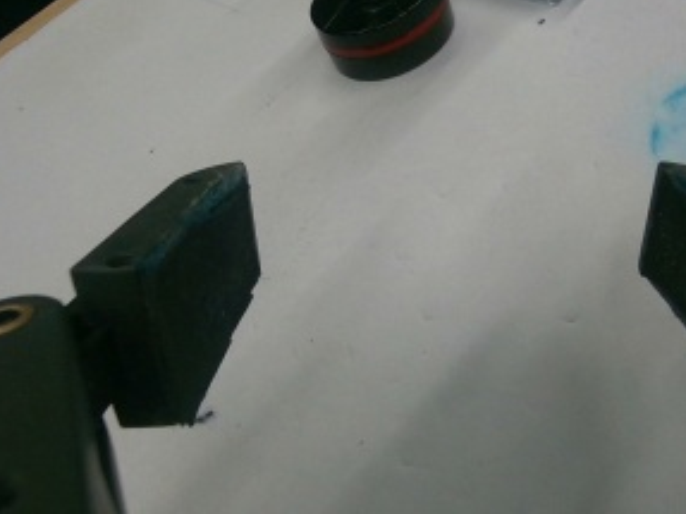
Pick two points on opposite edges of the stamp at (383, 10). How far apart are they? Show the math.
Real size ~ 5.2 cm
Edge pixels: (311, 10), (450, 10)
Apparent size = 450 - 311 = 139 px
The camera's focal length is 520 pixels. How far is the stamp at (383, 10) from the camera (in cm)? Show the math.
Depth = focal length * real size / apparent size = 520 * 5.2 / 139 = 19.5 cm
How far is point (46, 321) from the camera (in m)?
0.06
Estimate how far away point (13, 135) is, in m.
0.26
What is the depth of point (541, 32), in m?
0.19
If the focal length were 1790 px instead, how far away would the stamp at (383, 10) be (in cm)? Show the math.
Depth = focal length * real size / apparent size = 1790 * 5.2 / 139 = 67.0 cm
